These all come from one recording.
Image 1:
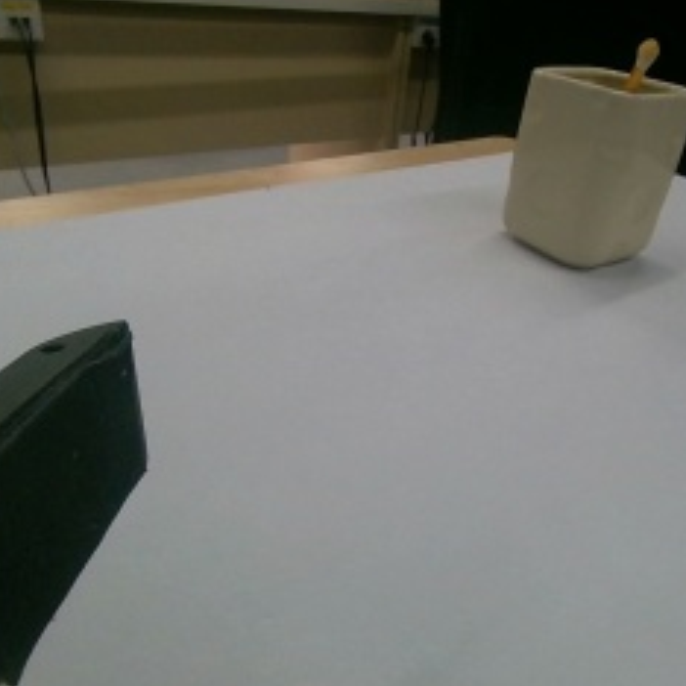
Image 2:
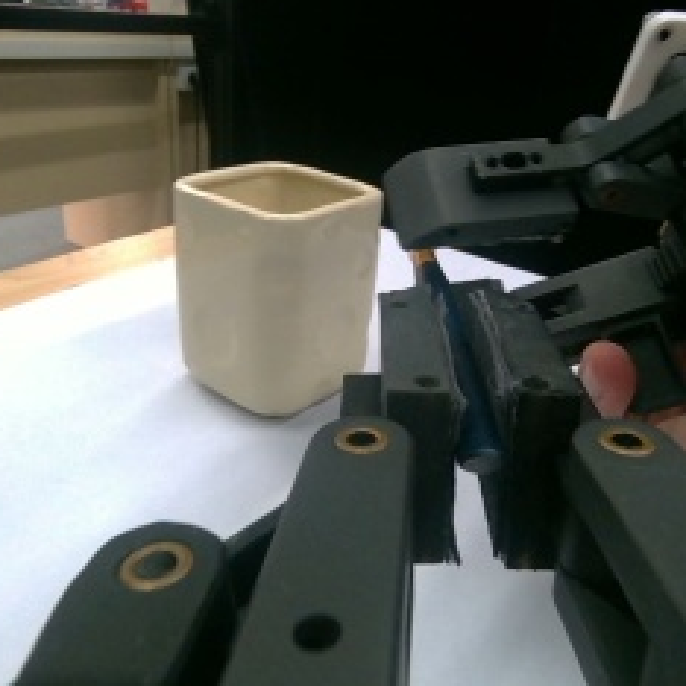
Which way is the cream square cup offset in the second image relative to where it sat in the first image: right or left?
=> left
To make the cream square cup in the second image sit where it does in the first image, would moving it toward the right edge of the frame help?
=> yes
